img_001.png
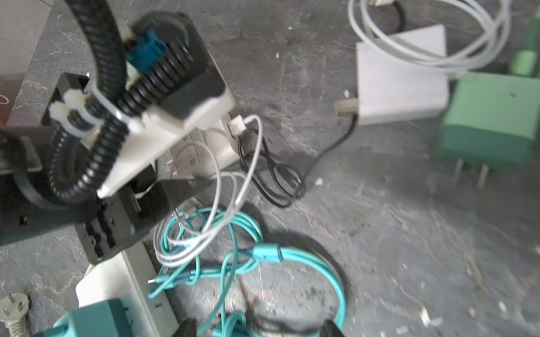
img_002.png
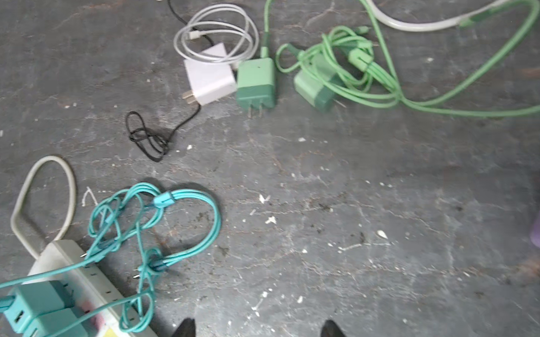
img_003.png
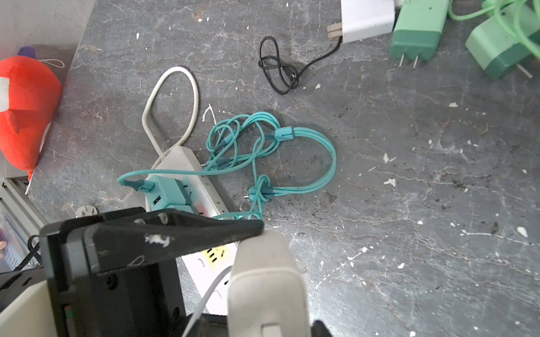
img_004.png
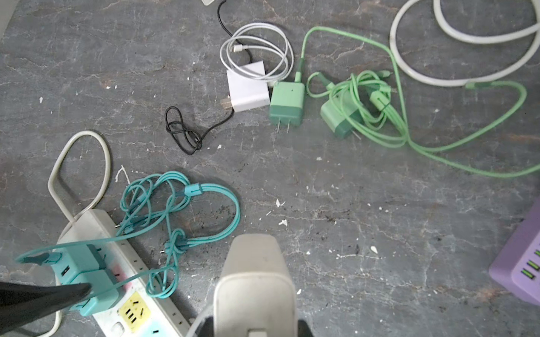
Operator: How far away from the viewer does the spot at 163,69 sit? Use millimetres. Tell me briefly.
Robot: Roughly 395 millimeters from the viewpoint.
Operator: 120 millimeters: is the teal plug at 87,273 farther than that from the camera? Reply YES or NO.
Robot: YES
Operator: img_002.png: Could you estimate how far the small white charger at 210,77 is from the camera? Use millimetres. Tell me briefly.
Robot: It's roughly 292 millimeters from the lens.
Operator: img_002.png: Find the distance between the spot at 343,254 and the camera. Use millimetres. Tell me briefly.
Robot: I'd say 252 millimeters.
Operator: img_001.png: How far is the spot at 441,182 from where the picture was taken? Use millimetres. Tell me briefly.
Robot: I'd say 177 millimeters.
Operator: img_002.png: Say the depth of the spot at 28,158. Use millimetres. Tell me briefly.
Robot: 363 millimeters or so.
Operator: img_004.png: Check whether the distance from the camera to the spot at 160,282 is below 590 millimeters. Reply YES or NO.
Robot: YES
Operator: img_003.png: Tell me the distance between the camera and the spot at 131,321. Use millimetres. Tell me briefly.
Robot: It's roughly 124 millimeters from the lens.
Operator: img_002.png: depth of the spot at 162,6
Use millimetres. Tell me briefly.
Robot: The camera is 368 millimeters from the spot at 162,6.
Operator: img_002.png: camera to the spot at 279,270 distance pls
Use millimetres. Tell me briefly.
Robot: I'd say 261 millimeters.
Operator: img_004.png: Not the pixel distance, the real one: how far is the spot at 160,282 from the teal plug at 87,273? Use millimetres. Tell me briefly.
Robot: Close to 83 millimeters.
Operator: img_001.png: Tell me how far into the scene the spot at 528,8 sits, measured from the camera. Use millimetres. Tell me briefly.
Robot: Looks like 176 millimeters.
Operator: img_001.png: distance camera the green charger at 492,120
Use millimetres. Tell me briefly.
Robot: That's 150 millimeters.
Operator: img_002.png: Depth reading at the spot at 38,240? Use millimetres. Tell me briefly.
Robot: 329 millimeters, roughly.
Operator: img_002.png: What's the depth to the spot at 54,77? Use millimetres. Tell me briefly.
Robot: Estimated at 385 millimeters.
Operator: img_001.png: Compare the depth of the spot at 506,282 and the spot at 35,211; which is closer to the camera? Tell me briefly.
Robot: The spot at 35,211, it seems.
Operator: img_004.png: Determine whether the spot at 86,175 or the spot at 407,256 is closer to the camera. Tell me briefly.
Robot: The spot at 407,256 is nearer.
